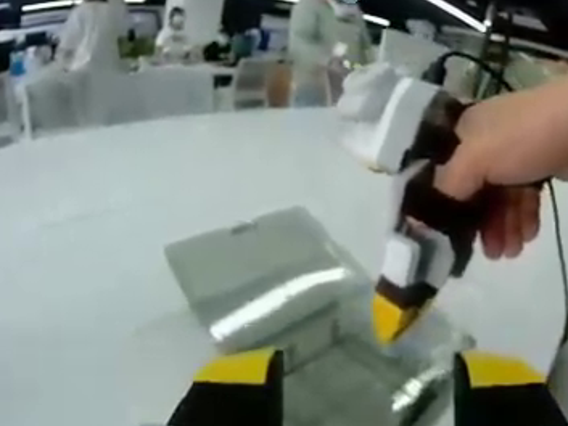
Prompt: Find the depth of the point at <103, 140>. Measure in cm.
Response: 85.4 cm

Prompt: How far off is the point at <353, 232> from whoever took this picture? Measure in cm.
Response: 49.5 cm

Prompt: What is the Euclidean distance between the point at <271, 61> and the point at <383, 156>? Measure in cm.
Response: 305.0 cm

Prompt: Distance between the point at <353, 232> and the point at <475, 328> please
Measure in cm.
Response: 23.1 cm

